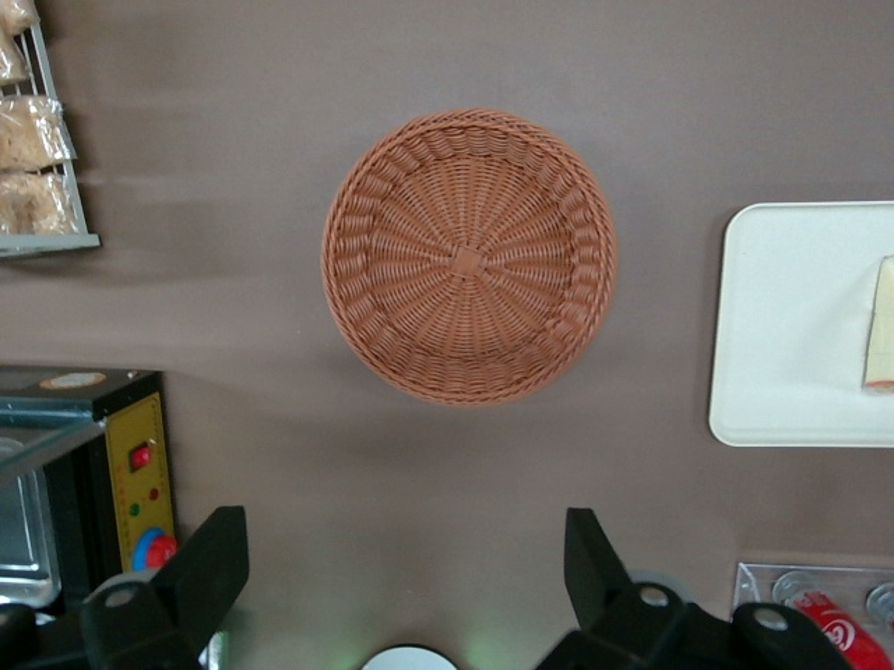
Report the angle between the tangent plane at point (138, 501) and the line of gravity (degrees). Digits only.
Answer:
1
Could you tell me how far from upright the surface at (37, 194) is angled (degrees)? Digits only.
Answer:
83
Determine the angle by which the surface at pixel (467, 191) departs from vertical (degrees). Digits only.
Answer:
87
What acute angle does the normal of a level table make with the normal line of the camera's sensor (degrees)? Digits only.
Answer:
13
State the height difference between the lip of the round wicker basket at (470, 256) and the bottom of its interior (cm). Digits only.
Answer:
4.9
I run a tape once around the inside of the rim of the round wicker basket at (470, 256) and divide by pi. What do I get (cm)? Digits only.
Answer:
27.4
